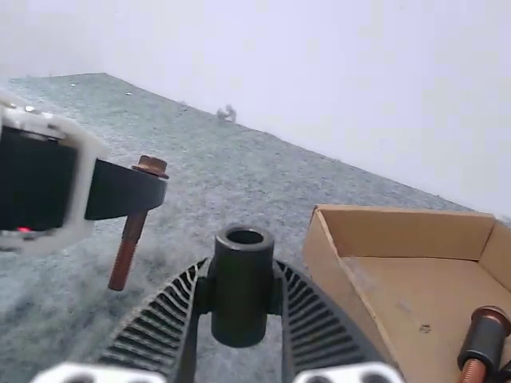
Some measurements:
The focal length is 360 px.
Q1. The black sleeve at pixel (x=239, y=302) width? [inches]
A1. I'd put it at 0.8 in.

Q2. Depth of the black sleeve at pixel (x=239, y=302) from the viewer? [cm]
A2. Its depth is about 11.2 cm.

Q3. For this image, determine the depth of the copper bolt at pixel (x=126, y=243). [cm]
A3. Maybe 17.6 cm.

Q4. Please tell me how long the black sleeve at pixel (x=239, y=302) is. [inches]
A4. My estimate is 1.5 in.

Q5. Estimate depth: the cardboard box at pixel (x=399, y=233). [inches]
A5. About 10.0 in from the camera.

